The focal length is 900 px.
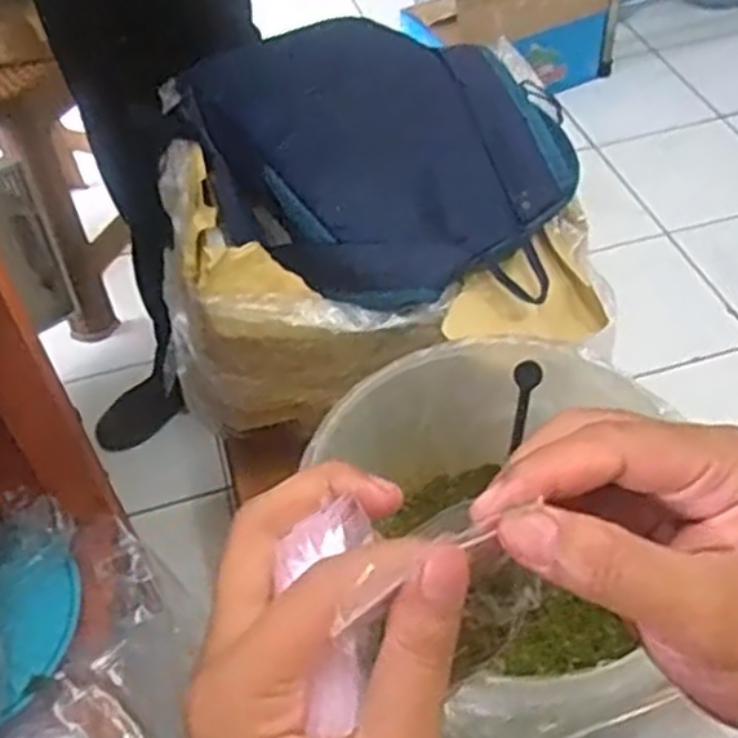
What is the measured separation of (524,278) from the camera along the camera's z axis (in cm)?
71.4

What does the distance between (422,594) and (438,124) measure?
56.4 centimetres

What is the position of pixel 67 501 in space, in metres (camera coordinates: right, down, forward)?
(-0.319, 0.139, 0.956)

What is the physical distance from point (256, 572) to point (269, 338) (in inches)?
16.52

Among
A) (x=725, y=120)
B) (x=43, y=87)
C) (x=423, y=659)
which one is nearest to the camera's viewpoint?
(x=423, y=659)

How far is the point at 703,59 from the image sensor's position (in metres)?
1.927

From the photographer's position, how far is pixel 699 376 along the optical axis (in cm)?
146.0

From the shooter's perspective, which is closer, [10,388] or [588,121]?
[10,388]

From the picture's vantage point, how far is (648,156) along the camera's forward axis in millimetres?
1782

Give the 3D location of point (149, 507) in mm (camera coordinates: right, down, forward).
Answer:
(-312, 195, 1284)

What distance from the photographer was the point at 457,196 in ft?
2.338

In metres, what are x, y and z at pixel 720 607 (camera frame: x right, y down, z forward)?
(0.095, 0.064, 0.250)

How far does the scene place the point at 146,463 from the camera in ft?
4.199

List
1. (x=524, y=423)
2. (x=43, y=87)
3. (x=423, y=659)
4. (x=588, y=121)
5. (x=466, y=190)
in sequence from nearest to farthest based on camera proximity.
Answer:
(x=423, y=659), (x=524, y=423), (x=466, y=190), (x=43, y=87), (x=588, y=121)

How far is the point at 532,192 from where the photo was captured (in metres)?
0.707

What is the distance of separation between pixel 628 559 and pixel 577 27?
1.815m

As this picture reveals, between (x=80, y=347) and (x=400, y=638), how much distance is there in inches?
54.40

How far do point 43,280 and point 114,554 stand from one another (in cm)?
58.7

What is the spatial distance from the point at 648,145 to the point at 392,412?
1338mm

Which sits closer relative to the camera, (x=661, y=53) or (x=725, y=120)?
(x=725, y=120)

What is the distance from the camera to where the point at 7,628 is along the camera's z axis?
867 millimetres

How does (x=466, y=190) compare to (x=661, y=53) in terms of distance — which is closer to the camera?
(x=466, y=190)

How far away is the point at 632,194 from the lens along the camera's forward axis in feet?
5.666
